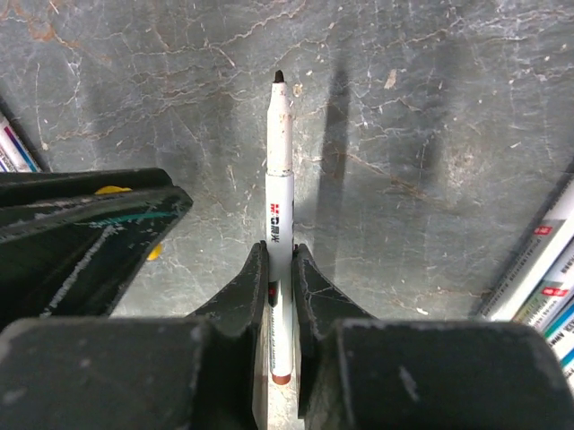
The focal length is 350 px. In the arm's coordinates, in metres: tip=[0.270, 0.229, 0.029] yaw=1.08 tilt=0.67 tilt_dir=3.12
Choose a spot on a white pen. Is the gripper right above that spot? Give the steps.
White pen: pixel (280, 184)
Where the gripper would land: (295, 241)
Gap right in the image ≈ 0.006 m (measured parallel to the ground, though from here the point appears left of the landing spot)
Gap up in the image ≈ 0.035 m
Image right, in the arm's axes = (cos(yaw), sin(yaw)) = (cos(1.08), sin(1.08)) = (0.471, 0.882)
Image up, in the arm's axes = (-sin(yaw), cos(yaw)) = (-0.882, 0.471)
Move = gap right × image right + gap up × image up = 0.006 × (0.471, 0.882) + 0.035 × (-0.882, 0.471) = (-0.028, 0.022) m
Target = tip + move = (0.270, 0.229) + (-0.028, 0.022) = (0.242, 0.251) m
Distance to move = √((-0.028)² + 0.022²) = 0.036 m
Lined up (within 0.02 m)? 0.036 ≥ 0.02, so no
